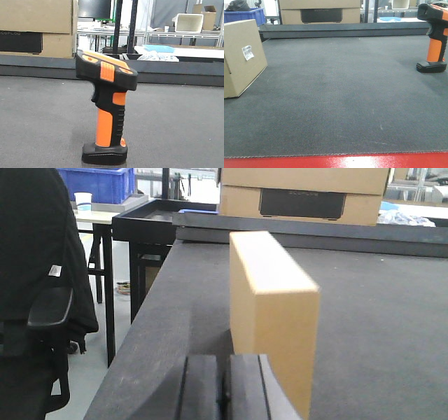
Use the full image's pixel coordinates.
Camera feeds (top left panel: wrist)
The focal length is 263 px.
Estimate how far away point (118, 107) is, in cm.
41.8
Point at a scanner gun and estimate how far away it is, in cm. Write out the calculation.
Location: (106, 111)
Edge pixels: (106, 55), (106, 164)
Size in pixels = 164 - 55 = 109 px
True size ≈ 18.0 cm
Depth = focal length * true size / size in pixels = 263 * 18.0 / 109 = 43.4 cm
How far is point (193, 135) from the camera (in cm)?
57.3
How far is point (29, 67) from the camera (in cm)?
101.8
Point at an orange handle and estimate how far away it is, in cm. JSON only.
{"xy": [104, 125], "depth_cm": 42.9}
